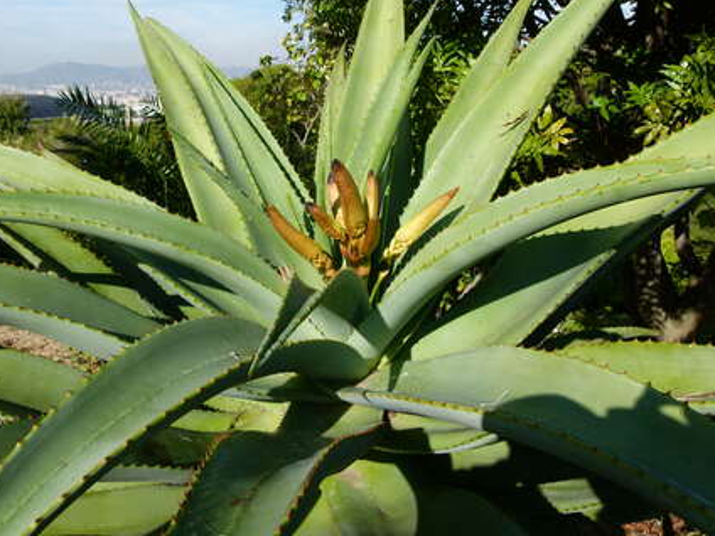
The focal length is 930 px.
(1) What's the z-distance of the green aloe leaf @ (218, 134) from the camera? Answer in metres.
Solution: 1.99 meters.
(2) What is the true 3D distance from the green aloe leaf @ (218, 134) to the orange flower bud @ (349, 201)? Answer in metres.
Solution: 0.40 meters.
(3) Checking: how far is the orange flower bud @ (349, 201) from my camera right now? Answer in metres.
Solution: 1.73 meters.
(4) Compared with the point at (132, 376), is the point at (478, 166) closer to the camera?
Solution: No.
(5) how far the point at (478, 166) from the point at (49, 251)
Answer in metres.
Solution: 0.93 meters.
